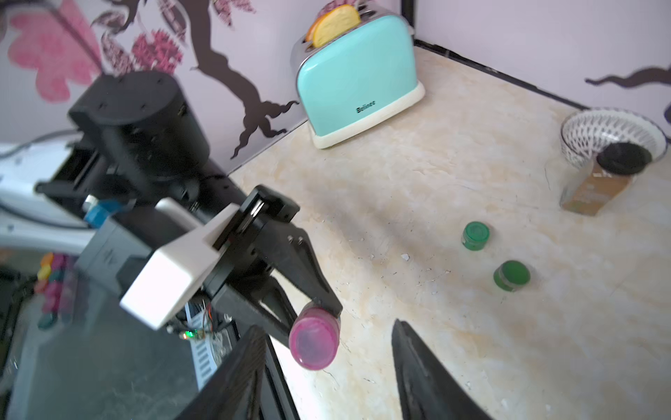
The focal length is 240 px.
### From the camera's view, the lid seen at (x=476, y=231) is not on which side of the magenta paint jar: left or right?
Left

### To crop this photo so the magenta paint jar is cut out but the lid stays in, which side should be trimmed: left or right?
Left

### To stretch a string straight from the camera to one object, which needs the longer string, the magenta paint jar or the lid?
The lid

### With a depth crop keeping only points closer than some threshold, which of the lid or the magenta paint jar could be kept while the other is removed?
The magenta paint jar

